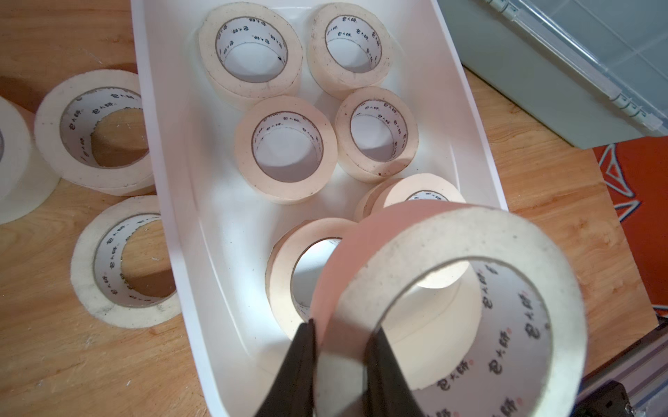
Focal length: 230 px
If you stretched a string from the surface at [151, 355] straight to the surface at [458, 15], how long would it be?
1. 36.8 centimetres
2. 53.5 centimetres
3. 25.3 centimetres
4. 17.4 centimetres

2

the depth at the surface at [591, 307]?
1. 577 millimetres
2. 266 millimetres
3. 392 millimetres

3

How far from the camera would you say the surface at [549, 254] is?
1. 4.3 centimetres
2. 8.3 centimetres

2

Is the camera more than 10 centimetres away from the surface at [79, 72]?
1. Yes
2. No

1

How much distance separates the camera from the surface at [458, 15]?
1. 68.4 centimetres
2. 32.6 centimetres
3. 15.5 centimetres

2

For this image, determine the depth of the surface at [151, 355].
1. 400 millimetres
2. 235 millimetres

2

